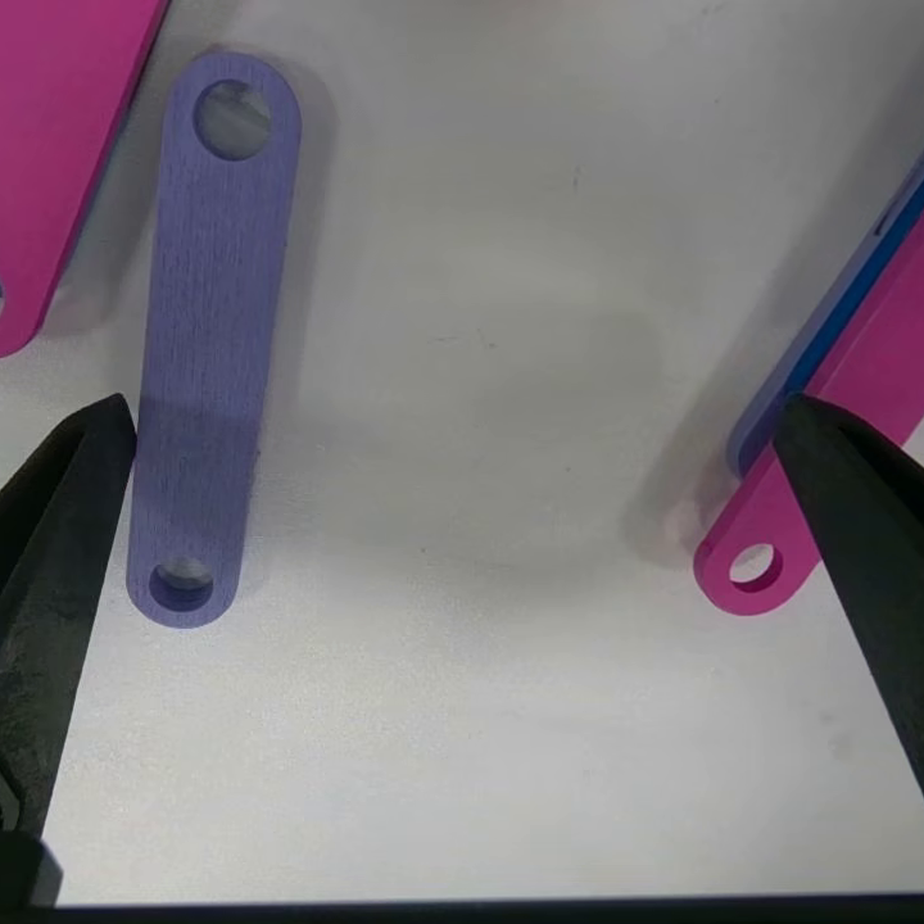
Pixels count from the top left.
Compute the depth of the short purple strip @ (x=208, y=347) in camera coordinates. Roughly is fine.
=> It's about 12 cm away.
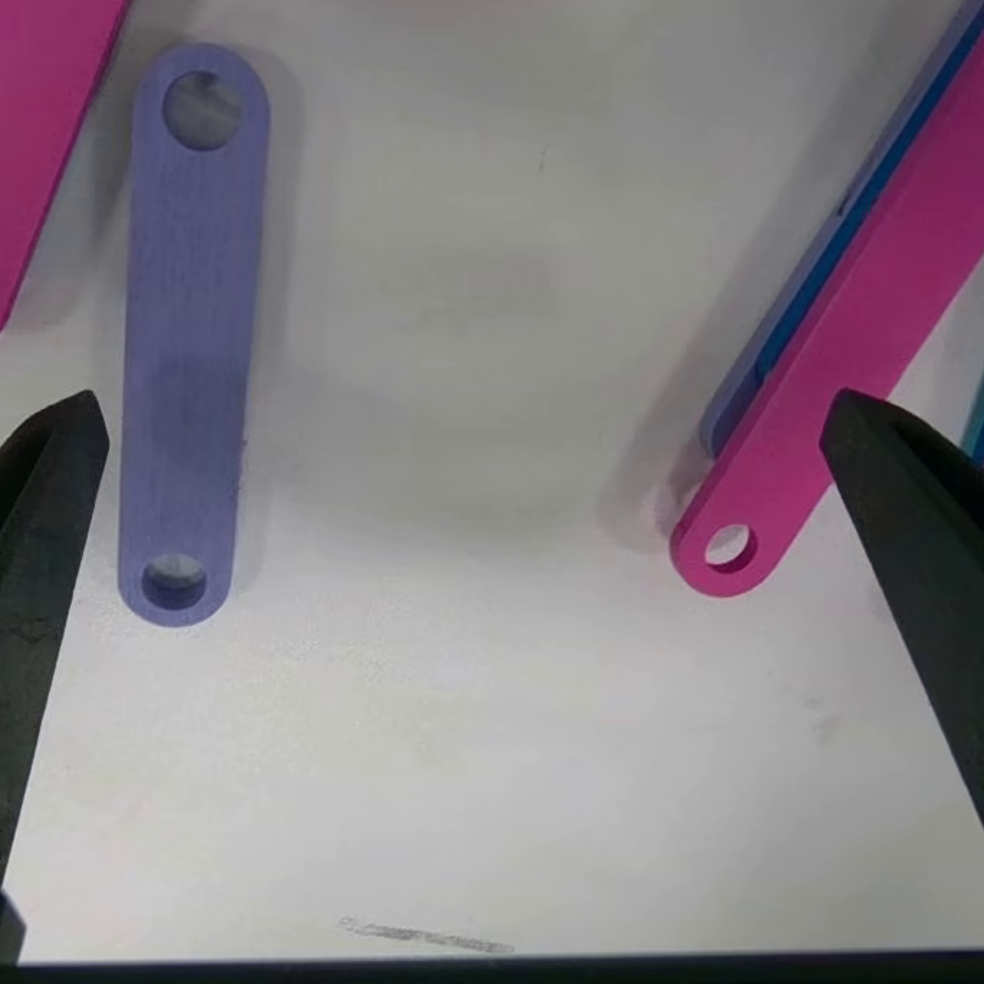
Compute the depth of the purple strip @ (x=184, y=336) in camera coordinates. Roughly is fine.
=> It's about 13 cm away.
